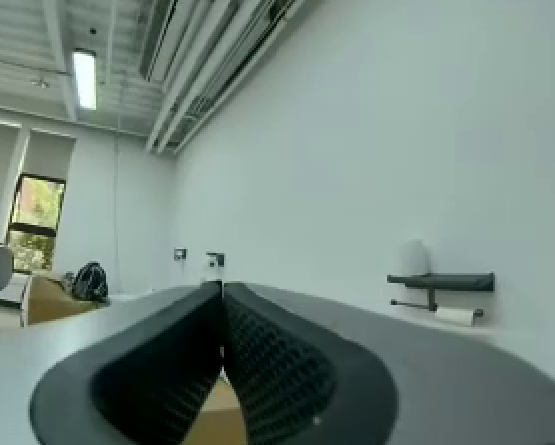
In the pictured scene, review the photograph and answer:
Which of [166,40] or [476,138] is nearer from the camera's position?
[476,138]

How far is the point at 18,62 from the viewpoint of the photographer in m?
2.440

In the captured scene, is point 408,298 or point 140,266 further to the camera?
point 140,266

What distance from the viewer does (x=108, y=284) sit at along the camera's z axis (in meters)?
4.127

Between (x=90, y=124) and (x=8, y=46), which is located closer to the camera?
(x=8, y=46)

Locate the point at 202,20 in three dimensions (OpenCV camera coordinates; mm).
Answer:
(-498, -1400, 1752)

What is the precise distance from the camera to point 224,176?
8.743 ft

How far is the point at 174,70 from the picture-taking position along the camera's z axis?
7.857ft

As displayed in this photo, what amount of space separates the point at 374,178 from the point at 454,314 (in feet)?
1.919

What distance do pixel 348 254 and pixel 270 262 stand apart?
0.647m

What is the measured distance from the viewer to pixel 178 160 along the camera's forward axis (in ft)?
14.832

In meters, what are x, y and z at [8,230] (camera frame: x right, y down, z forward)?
(-3.886, 0.383, 3.524)

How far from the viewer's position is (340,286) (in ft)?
4.460

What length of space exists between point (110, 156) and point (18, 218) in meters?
1.732

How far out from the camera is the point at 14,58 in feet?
7.715

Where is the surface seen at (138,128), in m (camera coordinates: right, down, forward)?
(-2.183, -1.410, 4.268)

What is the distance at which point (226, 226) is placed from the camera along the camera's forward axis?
2539 mm

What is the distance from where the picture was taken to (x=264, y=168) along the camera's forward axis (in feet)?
6.636

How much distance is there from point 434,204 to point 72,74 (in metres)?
3.493

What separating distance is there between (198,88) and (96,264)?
7.616 feet

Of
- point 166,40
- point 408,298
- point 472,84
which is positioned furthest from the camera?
point 166,40

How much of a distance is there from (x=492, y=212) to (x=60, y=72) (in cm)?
362.8

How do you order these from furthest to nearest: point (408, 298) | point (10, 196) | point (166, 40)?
point (10, 196) > point (166, 40) > point (408, 298)
